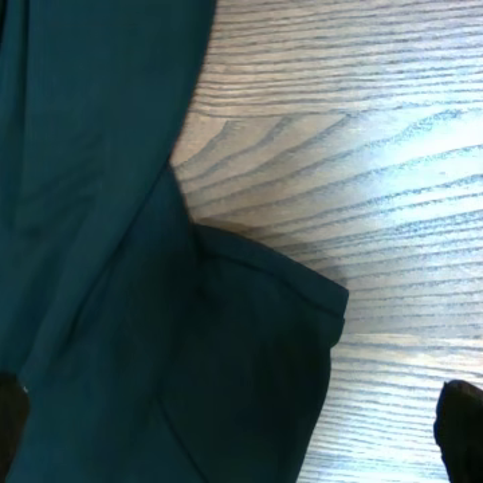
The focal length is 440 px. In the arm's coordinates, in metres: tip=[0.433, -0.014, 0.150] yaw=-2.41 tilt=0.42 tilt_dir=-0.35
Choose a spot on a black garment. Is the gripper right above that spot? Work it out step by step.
Black garment: pixel (32, 267)
Going straight down, the gripper lands at: (284, 283)
Gap right in the picture: about -0.143 m
Gap up in the picture: about 0.004 m
Picture right, in the arm's axes = (cos(yaw), sin(yaw)) = (cos(-2.41), sin(-2.41)) = (-0.744, -0.668)
Picture up, in the arm's axes = (-sin(yaw), cos(yaw)) = (0.668, -0.744)
Move = gap right * picture right + gap up * picture up = -0.143 * (-0.744, -0.668) + 0.004 * (0.668, -0.744) = (0.109, 0.093) m
Target = tip + move = (0.433, -0.014) + (0.109, 0.093) = (0.542, 0.079) m
Distance to move = sqrt(0.109^2 + 0.093^2) = 0.143 m
Lined up (within 0.02 m)? 0.143 >= 0.02, so no
